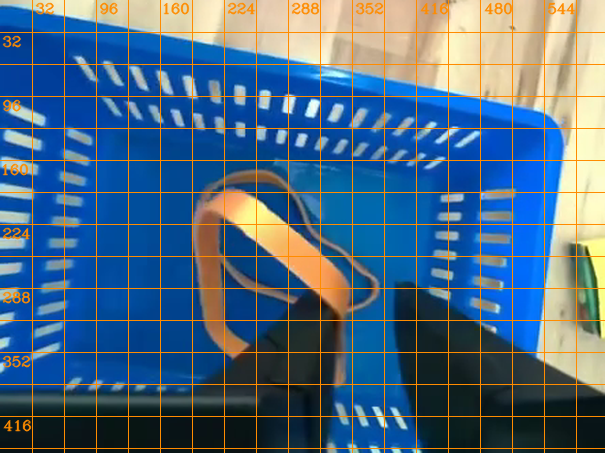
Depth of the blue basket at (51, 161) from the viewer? 0.135 m
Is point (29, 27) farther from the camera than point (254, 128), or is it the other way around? point (254, 128)
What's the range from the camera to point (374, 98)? 0.117 m
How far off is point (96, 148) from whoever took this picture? 0.155 m
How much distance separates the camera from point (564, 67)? 0.181 m
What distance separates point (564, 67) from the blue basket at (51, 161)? 0.197 m
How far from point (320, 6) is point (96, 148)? 0.099 m
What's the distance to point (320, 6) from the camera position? 0.170 m
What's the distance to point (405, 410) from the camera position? 0.163 m
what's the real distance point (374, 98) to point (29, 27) 0.084 m
